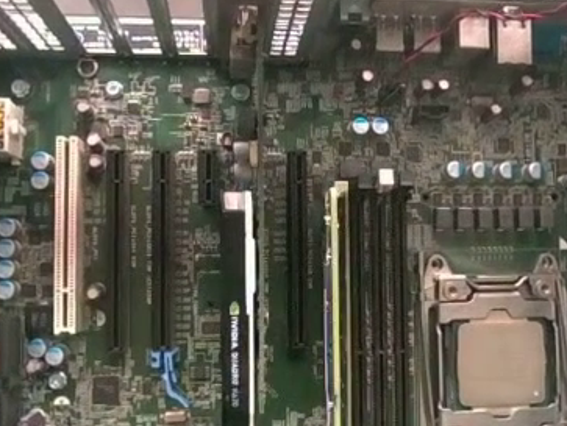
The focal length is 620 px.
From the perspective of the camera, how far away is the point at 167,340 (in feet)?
0.906

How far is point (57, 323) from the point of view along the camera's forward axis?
0.864ft

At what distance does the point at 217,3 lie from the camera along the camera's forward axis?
22.1 centimetres

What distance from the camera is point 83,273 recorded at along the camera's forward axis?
27.7 cm

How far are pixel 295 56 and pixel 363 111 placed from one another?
0.137 feet

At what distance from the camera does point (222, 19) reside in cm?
23.6

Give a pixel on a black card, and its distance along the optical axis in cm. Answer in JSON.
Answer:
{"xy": [239, 308], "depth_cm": 21.7}

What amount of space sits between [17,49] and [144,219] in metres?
0.092

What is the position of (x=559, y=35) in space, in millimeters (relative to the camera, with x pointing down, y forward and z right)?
(-87, 300, 135)

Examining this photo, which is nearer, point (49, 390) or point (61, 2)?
point (61, 2)

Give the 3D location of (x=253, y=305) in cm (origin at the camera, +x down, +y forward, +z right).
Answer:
(3.2, 21.8, -1.0)

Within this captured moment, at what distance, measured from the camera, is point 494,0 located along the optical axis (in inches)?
10.63

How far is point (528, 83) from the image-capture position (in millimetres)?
296

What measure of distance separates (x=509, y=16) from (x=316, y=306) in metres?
0.158

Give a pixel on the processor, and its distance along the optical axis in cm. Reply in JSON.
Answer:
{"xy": [502, 364], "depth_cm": 28.8}

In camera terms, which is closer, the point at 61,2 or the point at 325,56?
the point at 61,2

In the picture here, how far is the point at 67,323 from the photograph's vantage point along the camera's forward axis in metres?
0.265

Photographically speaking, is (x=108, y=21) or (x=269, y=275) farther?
(x=269, y=275)
